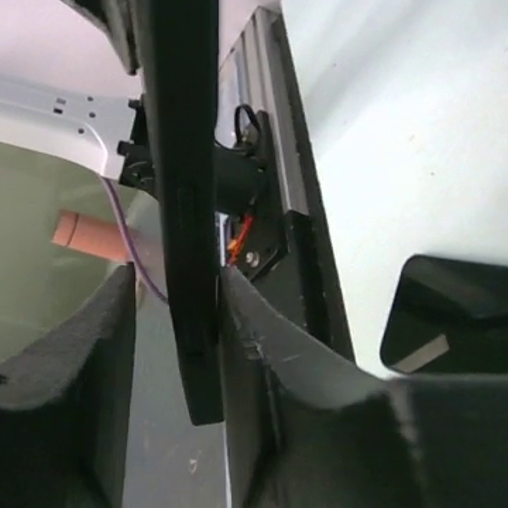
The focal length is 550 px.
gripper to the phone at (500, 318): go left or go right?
right
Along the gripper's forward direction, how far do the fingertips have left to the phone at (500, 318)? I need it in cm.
4.5 cm
